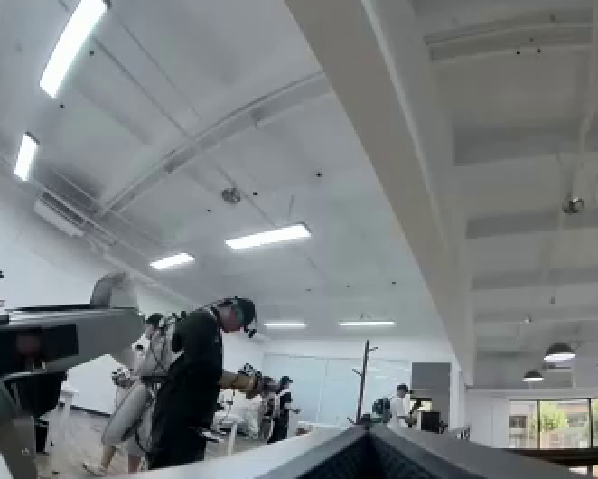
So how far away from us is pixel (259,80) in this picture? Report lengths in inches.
98.1 inches
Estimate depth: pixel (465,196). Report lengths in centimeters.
317.0 centimeters
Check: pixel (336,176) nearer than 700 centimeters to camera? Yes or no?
yes
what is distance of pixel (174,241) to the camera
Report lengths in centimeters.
599.7 centimeters
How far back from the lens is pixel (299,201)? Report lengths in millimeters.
4114 millimeters
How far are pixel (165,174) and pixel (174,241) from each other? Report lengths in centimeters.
245.0 centimeters
